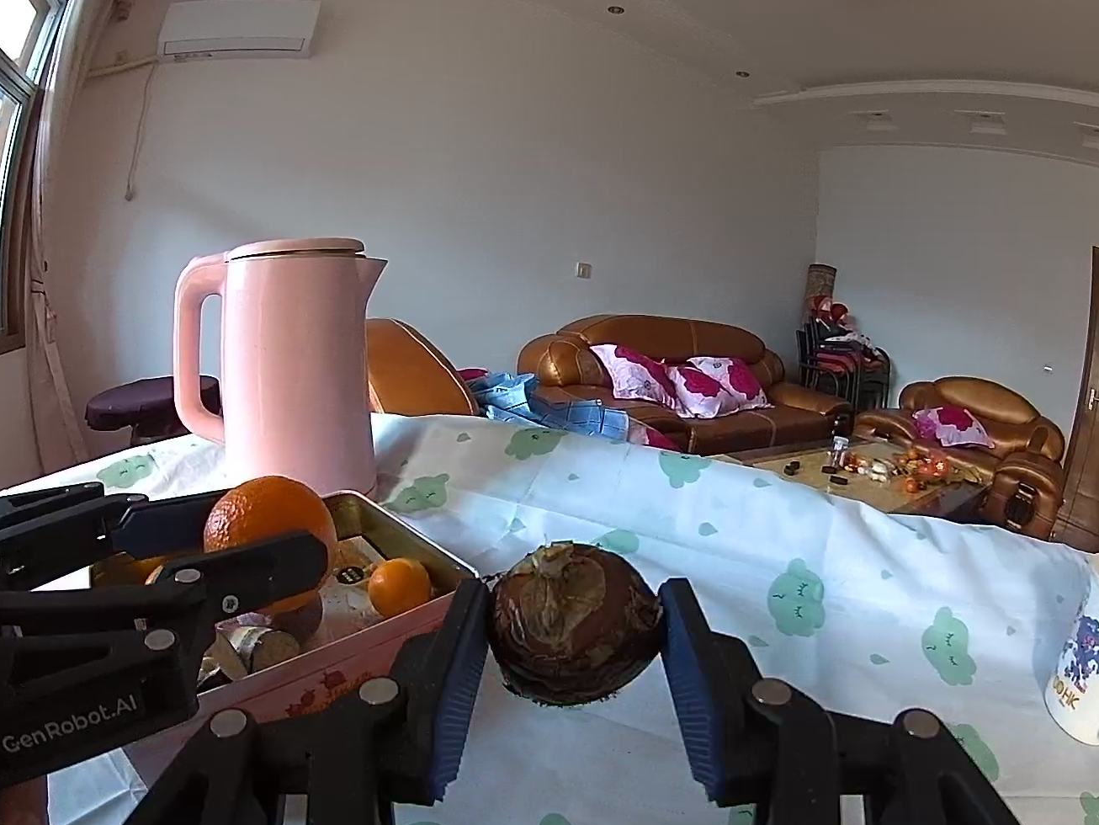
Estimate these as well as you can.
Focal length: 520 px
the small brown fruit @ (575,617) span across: 3.7 cm
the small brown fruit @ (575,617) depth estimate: 10.5 cm
